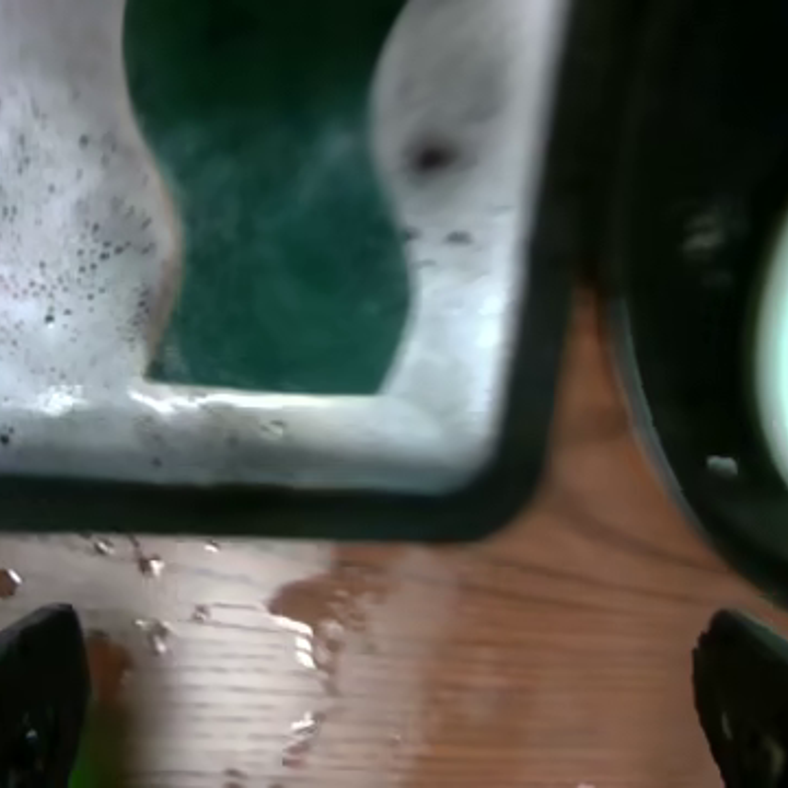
Query: How far does the sponge at (268, 219) sit from the gripper fingertips? Use a full sentence.
Result: The sponge at (268, 219) sits 125mm from the gripper's fingertips.
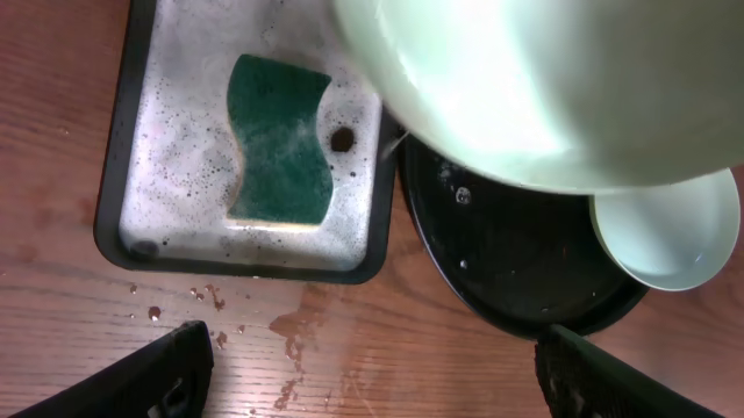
Query: How far does the black tray at (501, 261) sit from the gripper fingertips? Use a full sentence.
Result: The black tray at (501, 261) sits 295mm from the gripper's fingertips.
